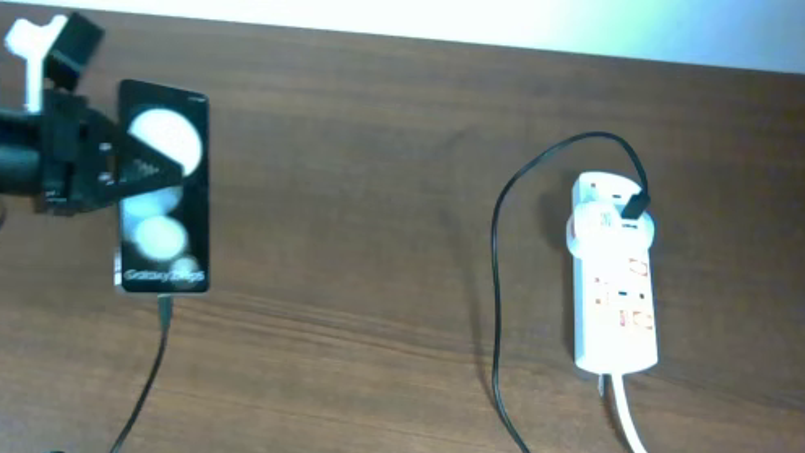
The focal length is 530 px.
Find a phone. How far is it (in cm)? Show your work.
Pixel: (164, 112)
Edge pixels: (162, 86), (162, 293)
Apparent span = 293 - 86 = 207 px
Real span ~ 16.2 cm
Depth = focal length * real span / apparent span = 530 * 16.2 / 207 = 41.5 cm
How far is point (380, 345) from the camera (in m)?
0.49
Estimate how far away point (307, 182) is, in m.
0.57
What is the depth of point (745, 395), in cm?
46.5
